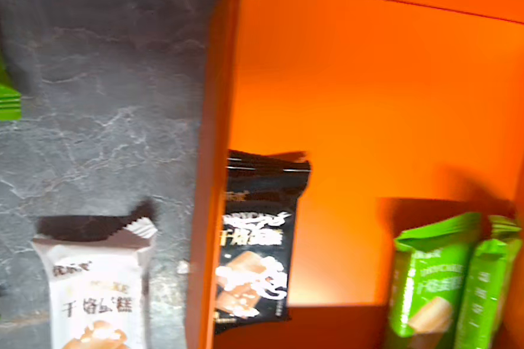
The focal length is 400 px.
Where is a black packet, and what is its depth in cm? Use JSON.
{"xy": [267, 183], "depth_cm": 18.8}
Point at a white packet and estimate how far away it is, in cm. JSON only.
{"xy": [96, 272], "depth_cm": 18.1}
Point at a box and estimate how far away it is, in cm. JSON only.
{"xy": [460, 92], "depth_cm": 21.1}
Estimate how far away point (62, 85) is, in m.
0.175
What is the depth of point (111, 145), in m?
0.184
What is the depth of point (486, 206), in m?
0.229
